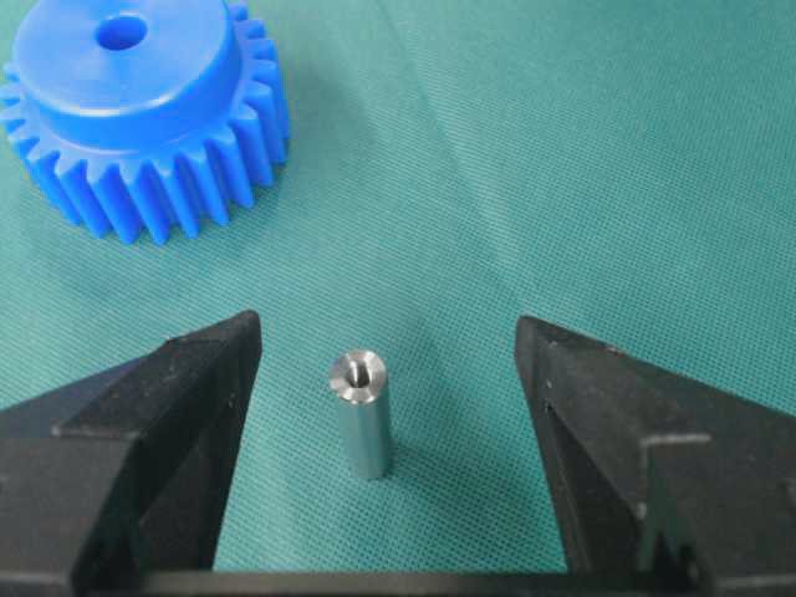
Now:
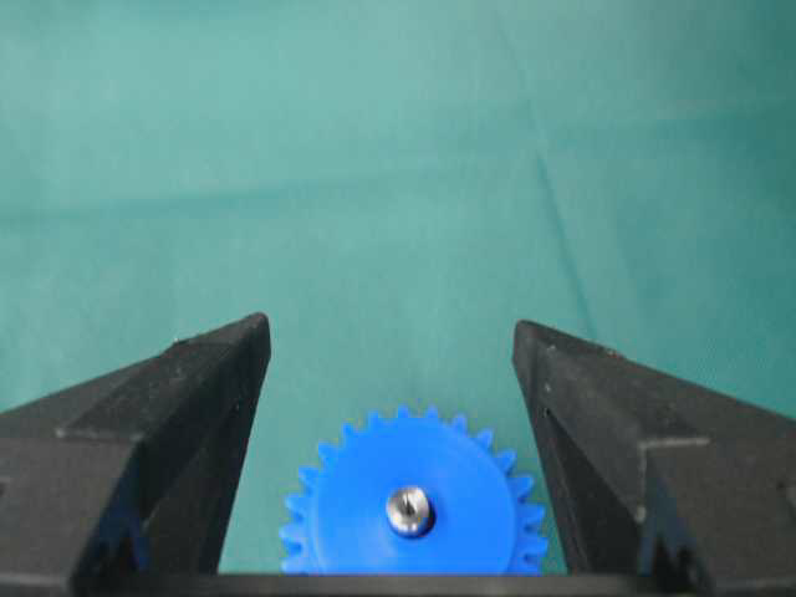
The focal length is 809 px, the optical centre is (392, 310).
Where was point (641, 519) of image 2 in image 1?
on the gripper
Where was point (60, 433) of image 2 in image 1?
on the gripper
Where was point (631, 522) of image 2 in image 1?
on the gripper
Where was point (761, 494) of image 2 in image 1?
on the gripper
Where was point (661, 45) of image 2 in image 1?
out of view
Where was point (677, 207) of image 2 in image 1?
out of view
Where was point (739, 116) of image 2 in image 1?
out of view
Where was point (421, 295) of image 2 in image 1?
out of view
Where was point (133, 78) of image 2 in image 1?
out of view
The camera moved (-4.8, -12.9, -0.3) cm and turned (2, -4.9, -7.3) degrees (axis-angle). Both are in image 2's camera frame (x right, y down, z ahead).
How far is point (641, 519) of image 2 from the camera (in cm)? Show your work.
In image 1: it moves with the camera, so can't triangulate
Depth ≈ 9.7 cm
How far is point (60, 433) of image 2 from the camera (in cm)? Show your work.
In image 1: it moves with the camera, so can't triangulate
Depth ≈ 9.4 cm
